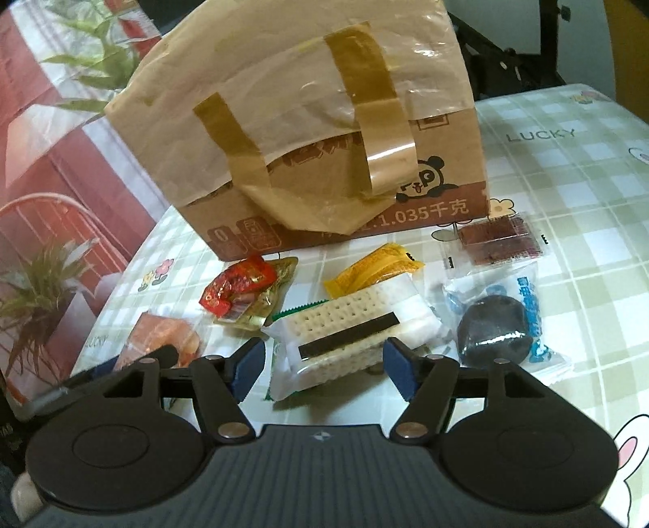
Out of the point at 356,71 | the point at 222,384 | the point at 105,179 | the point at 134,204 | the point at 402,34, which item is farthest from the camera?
the point at 134,204

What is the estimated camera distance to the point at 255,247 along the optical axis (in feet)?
0.991

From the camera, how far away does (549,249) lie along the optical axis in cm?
16.6

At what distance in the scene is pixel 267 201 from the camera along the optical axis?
18.4 centimetres

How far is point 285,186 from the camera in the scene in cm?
23.3

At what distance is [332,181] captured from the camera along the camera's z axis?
0.720ft

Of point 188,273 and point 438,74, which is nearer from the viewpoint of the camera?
point 438,74

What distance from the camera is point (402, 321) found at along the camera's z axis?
0.164 meters

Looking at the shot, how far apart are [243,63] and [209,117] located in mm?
52

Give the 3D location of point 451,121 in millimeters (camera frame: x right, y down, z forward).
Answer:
(81, -92, 161)

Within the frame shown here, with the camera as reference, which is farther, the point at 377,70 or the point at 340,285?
the point at 340,285

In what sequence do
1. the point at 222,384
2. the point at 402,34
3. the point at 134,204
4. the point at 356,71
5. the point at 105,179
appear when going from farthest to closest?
the point at 134,204
the point at 105,179
the point at 356,71
the point at 402,34
the point at 222,384

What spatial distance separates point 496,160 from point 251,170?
0.758 feet

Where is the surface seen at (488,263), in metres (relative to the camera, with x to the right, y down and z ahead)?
(0.113, -0.004, 0.184)

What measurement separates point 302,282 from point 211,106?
0.528ft

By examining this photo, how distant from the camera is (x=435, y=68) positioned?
137 millimetres

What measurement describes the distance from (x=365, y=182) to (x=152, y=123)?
0.598 feet

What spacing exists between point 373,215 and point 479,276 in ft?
0.265

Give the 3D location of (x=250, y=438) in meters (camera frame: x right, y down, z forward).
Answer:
(-0.015, 0.035, 0.055)

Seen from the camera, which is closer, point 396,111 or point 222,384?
point 222,384

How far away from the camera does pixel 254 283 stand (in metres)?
0.270

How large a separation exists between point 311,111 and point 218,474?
0.192m

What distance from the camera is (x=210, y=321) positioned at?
0.283 meters
